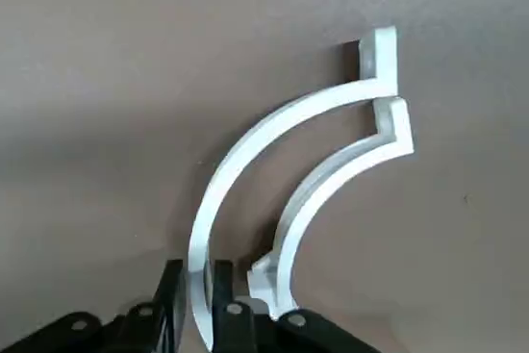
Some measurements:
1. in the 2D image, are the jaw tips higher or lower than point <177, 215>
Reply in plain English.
The jaw tips are lower in the 2D image.
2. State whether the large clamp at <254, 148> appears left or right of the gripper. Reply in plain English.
To reach the large clamp at <254, 148>, the hand has to go right.
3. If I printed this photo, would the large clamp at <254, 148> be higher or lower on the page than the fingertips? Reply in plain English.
The large clamp at <254, 148> is higher in the photo.
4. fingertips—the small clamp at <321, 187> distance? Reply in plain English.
Right now, the small clamp at <321, 187> is 62 millimetres from the gripper tips.
